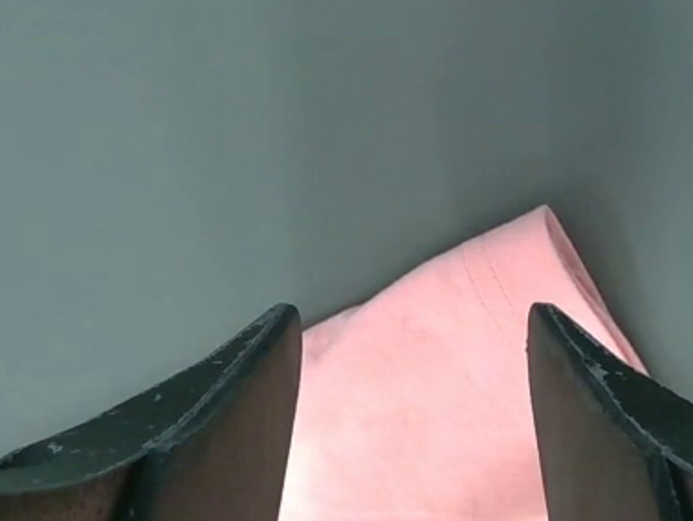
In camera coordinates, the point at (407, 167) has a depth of 8.2 in.
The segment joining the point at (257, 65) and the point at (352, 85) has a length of 1.3 in.
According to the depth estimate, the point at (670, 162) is 6.9 in from the camera.
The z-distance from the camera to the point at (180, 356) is 10.4 in.
